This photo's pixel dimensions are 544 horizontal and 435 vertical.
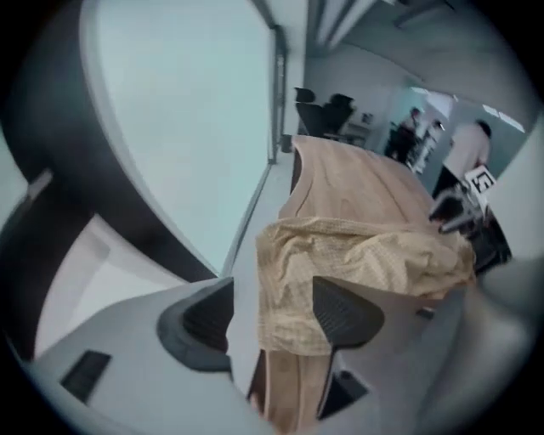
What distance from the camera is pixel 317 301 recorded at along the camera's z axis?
0.079m

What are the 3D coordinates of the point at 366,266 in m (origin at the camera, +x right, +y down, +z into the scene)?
(0.155, 0.083, 0.174)

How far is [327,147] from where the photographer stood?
54.1cm

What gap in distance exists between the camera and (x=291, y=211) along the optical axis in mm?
257

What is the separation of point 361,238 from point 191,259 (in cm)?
42.5

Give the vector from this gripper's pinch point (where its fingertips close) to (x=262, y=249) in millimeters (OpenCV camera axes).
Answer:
(-24, 0, 90)

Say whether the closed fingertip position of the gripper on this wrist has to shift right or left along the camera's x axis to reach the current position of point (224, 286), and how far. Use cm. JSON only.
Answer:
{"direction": "left", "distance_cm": 3.8}

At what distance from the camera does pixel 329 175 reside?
0.365 metres

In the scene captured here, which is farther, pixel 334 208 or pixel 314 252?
pixel 334 208

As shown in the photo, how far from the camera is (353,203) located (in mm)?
285

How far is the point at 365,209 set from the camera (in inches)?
10.76

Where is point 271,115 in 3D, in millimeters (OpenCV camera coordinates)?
(-7, -1137, 1236)

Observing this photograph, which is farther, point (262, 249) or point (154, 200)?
point (154, 200)

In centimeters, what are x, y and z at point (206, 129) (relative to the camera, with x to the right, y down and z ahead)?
(-24.6, -32.3, 39.3)

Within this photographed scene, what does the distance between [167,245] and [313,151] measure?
1.893 ft

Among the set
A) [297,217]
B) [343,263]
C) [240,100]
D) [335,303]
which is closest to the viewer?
[335,303]

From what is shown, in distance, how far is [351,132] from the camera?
2.464 metres

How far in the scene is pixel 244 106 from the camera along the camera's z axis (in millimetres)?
635

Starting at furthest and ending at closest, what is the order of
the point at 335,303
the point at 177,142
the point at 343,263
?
the point at 177,142 > the point at 343,263 > the point at 335,303

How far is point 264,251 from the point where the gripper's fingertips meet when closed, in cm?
9.1

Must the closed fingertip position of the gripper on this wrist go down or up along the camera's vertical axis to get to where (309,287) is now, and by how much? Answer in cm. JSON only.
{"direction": "down", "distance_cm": 3.9}

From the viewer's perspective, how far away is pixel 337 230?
226 millimetres

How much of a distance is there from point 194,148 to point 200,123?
93 millimetres

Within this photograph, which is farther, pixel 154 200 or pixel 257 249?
pixel 154 200

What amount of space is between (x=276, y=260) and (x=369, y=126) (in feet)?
12.614

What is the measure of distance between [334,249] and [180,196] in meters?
0.446

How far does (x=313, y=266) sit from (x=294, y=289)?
1.66 inches
